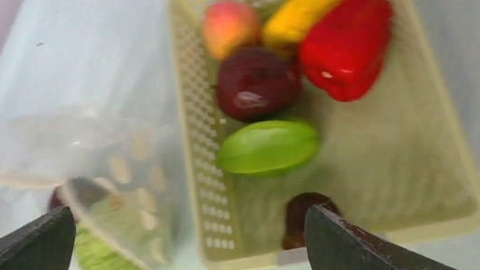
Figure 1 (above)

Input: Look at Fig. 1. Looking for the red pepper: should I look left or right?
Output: right
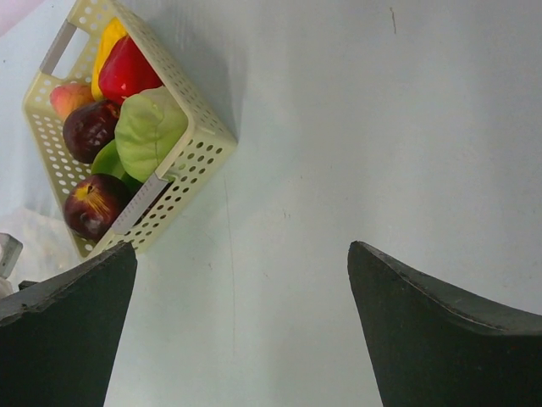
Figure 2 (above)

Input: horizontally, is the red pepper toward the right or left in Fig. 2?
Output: left
